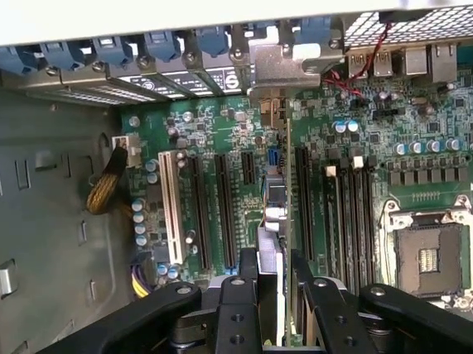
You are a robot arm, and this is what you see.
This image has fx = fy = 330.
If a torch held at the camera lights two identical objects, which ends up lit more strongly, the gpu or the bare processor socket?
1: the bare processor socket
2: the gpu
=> 2
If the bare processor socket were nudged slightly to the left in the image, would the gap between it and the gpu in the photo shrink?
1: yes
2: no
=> 1
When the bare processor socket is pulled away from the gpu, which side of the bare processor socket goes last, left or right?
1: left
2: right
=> 1
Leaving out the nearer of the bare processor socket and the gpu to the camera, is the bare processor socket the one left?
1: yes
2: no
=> 1
